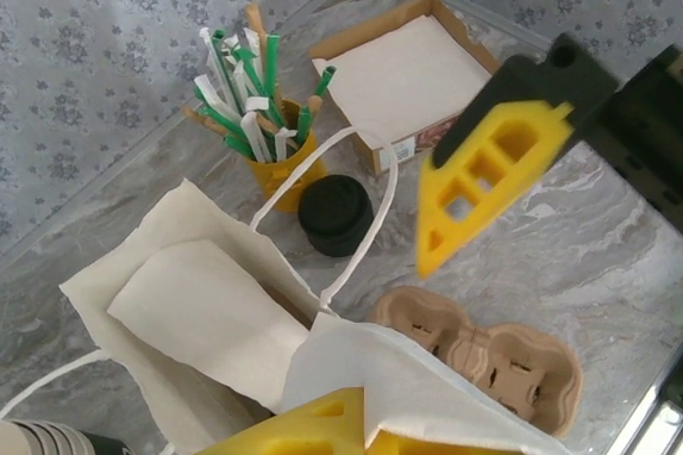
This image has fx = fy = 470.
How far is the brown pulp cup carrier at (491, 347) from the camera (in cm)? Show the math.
Real span ≈ 20.3 cm
Opposite edges: (398, 288), (577, 402)
Apparent span = √((577 - 398)² + (402 - 288)²) = 212 px
Distance from the camera = focal length × real span / apparent span = 470 × 20.3 / 212 = 45.0 cm
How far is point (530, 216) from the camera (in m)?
0.587
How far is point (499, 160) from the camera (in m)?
0.131
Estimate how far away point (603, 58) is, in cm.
72.6
